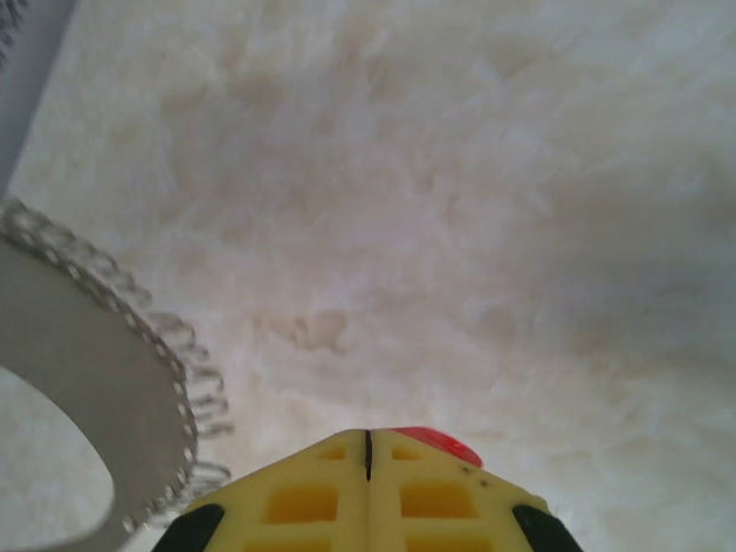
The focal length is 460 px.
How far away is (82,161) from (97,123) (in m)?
0.046

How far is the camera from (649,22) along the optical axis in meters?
0.236

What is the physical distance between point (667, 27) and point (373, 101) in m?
0.168

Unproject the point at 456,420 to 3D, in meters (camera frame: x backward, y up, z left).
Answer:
(-0.228, -0.072, -0.044)

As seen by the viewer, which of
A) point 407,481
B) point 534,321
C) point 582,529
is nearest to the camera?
point 407,481

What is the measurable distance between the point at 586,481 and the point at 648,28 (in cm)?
22.5

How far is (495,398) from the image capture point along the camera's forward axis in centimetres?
22.2

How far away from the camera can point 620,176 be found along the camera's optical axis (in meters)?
0.222

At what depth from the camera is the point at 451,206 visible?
26.2 cm

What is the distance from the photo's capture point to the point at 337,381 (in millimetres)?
267

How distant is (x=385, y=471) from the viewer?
7.2 cm

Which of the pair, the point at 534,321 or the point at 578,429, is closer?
the point at 578,429

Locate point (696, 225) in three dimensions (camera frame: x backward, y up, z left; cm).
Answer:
(-20.1, 2.2, -14.5)

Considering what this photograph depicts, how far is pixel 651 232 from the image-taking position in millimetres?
209

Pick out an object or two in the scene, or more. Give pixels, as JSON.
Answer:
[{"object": "tiny key", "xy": [427, 443]}]

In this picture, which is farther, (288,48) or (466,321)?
(288,48)

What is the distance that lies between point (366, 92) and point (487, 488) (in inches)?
11.65

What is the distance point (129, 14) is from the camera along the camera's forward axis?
53.2cm
